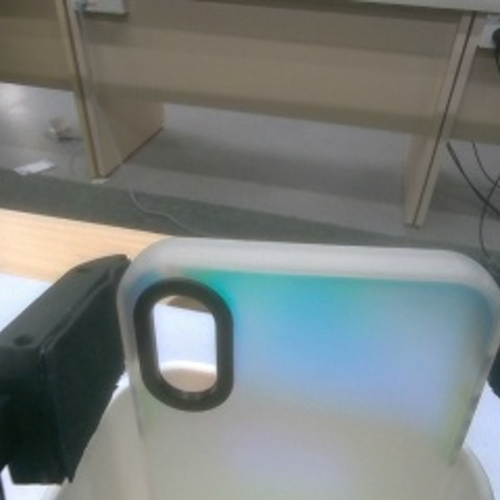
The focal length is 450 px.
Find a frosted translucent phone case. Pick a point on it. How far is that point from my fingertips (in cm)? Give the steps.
Where the fingertips would meet: at (294, 277), depth ~ 11.2 cm
Frosted translucent phone case: at (367, 326), depth ~ 7.4 cm
Forward = object depth - fingertip depth = 7.4 - 11.2 = -3.8 cm
Right of the fingertips ~ 0.9 cm
Down from the fingertips ~ 0.6 cm
Straight-line distance = sqrt(forward**2 + right**2 + down**2) = sqrt((-3.8)**2 + 0.9**2 + 0.6**2) = 4.0 cm
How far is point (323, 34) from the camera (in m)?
1.300
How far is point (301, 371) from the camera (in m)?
0.079
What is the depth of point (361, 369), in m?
0.078
